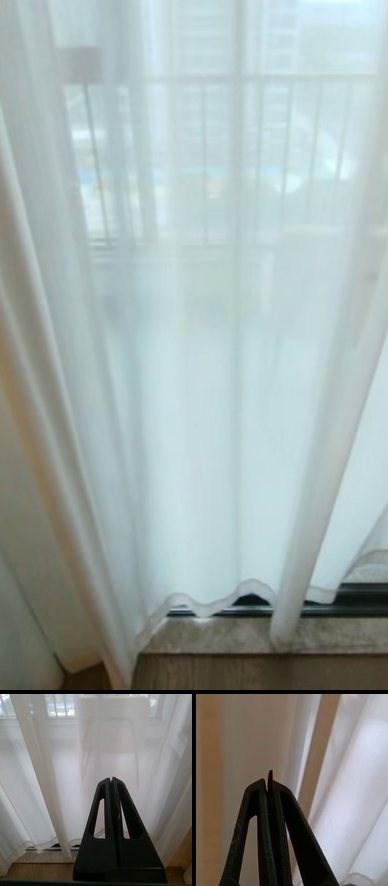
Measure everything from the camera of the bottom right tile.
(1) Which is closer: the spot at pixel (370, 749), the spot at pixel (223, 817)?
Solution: the spot at pixel (223, 817)
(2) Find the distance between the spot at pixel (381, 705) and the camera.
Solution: 60.7 cm
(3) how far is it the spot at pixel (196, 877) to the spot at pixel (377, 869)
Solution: 69.1 cm
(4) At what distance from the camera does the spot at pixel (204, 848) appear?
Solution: 54.5 cm
